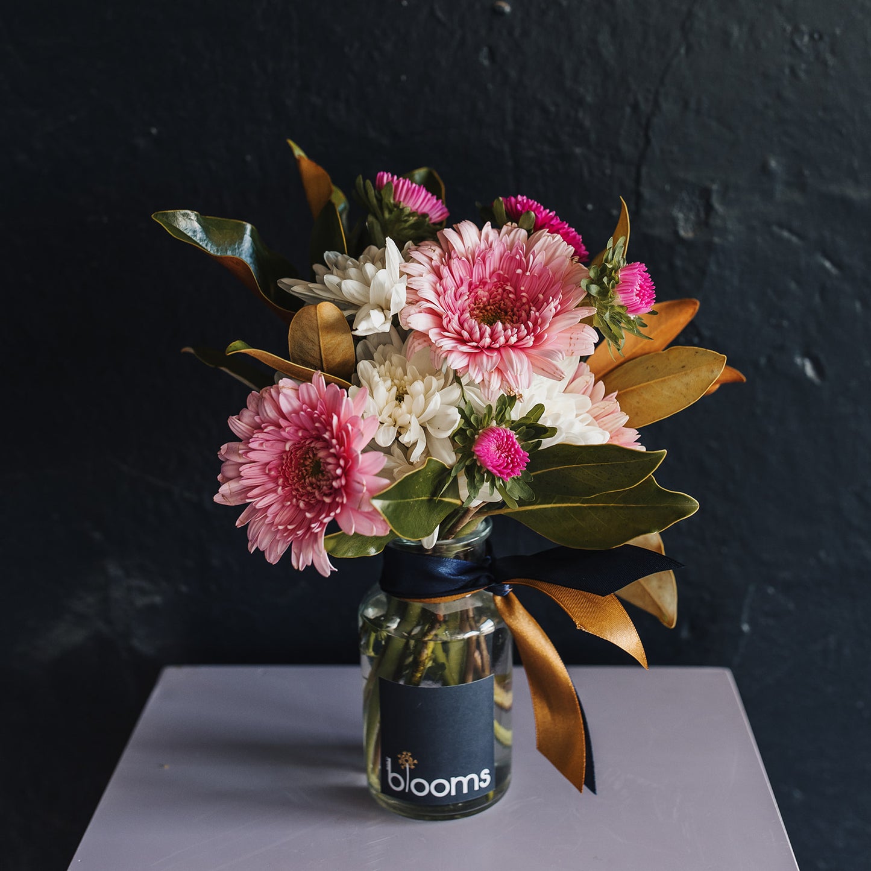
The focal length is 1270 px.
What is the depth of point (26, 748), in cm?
82.1
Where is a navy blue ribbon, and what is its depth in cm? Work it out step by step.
Pixel: (510, 568)
Edge pixels: (383, 575), (680, 565)
Span in pixels = sqrt((680 - 383)^2 + (575 - 565)^2) = 297 px
Real span: about 14.3 cm
Depth = focal length * real span / span in pixels = 1270 * 14.3 / 297 = 61.1 cm
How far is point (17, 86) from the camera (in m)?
0.720
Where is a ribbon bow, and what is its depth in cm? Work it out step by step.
Pixel: (534, 646)
Edge pixels: (386, 550), (645, 667)
Span in pixels = sqrt((645 - 386)^2 + (667 - 550)^2) = 284 px
Real span: about 13.7 cm
Depth = focal length * real span / span in pixels = 1270 * 13.7 / 284 = 61.3 cm
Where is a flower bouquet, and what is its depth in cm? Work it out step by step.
Pixel: (457, 450)
Edge pixels: (405, 178), (504, 785)
Span in pixels = sqrt((504 - 405)^2 + (785 - 178)^2) = 615 px
Real span: about 27.7 cm
Depth = focal length * real span / span in pixels = 1270 * 27.7 / 615 = 57.2 cm
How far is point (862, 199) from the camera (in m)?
0.724
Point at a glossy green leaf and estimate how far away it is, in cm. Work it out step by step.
Pixel: (604, 516)
Edge pixels: (493, 512), (697, 507)
Span in pixels = sqrt((697 - 493)^2 + (512 - 507)^2) = 204 px
Real span: about 9.3 cm
Depth = focal length * real span / span in pixels = 1270 * 9.3 / 204 = 57.9 cm
